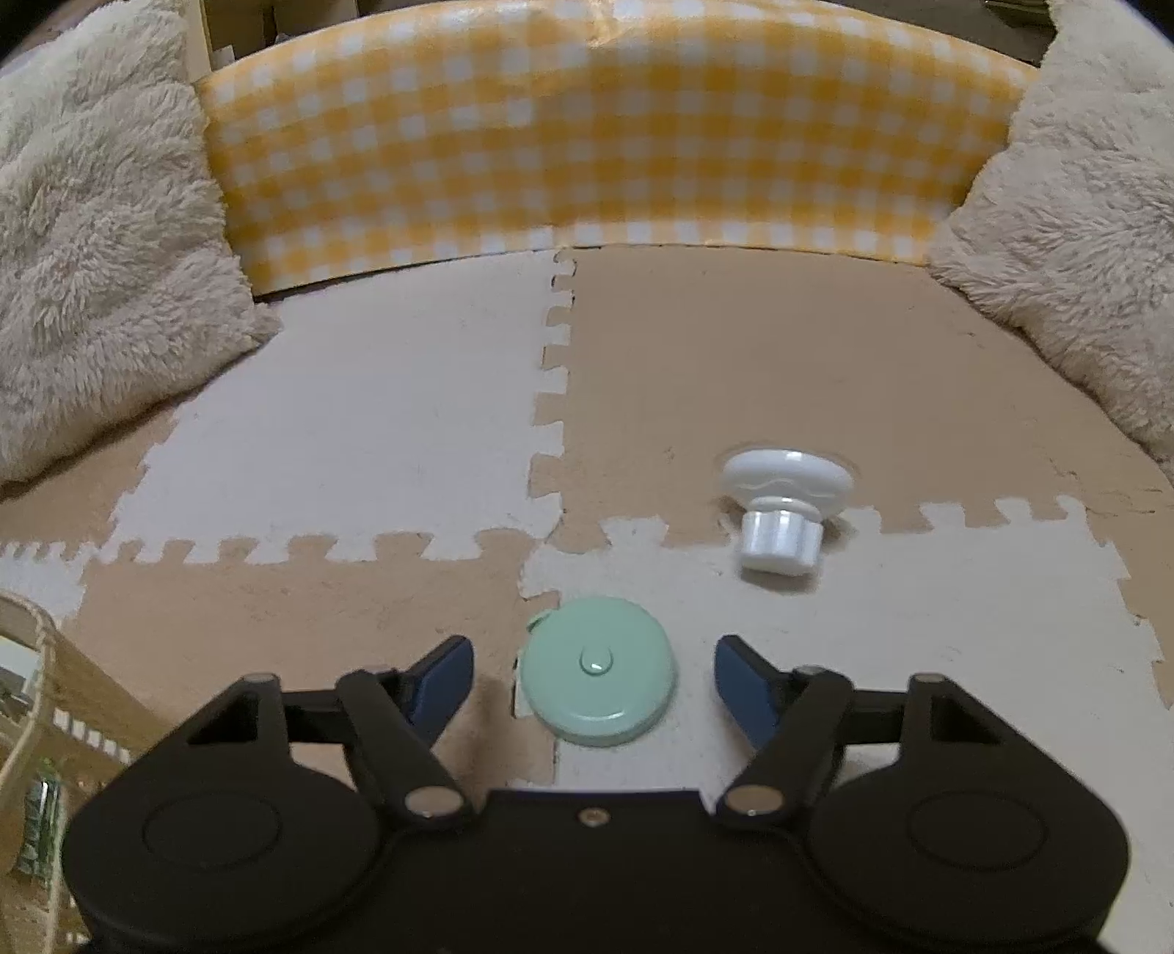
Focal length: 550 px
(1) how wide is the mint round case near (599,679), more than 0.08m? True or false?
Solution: False.
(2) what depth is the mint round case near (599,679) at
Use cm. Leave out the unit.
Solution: 16.4
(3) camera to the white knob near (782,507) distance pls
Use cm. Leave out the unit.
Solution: 18.1
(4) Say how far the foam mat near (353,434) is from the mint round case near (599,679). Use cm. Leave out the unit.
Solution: 19.6
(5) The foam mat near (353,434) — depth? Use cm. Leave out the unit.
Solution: 27.3
